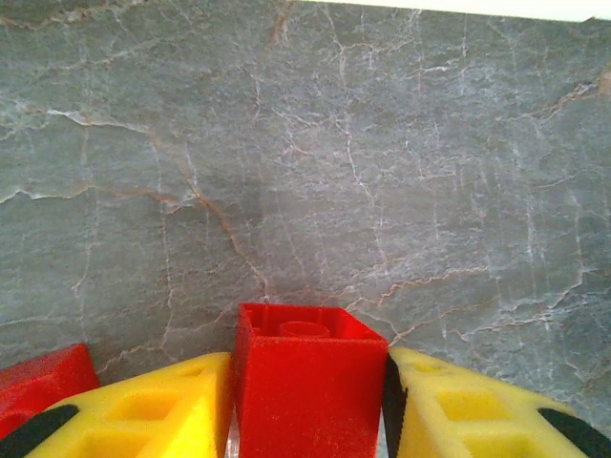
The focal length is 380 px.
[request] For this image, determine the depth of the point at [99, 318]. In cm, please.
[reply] 10.0 cm
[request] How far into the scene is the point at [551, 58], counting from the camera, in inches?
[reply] 5.1 in
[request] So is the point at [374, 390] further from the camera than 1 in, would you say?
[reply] Yes
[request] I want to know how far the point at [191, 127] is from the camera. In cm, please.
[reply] 10.3 cm
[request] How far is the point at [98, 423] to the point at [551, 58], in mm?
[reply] 167 mm
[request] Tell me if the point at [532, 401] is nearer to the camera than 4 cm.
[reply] No
